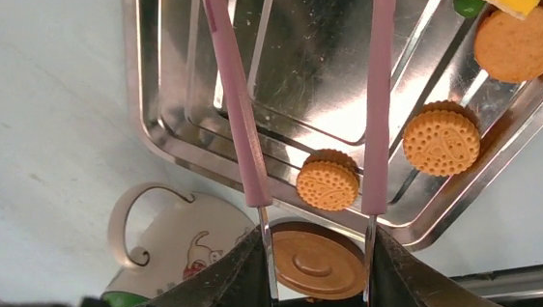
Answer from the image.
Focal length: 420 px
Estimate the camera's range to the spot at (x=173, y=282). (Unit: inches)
Close to 12.8 inches.
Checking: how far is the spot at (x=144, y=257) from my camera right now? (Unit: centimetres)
33.2 centimetres or so.
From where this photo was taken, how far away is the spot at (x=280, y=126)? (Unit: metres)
About 0.307 metres from the camera.
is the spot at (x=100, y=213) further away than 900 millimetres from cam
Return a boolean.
False
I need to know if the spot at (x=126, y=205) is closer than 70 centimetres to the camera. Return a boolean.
True
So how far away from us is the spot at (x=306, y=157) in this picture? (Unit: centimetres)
Looks like 31.7 centimetres.
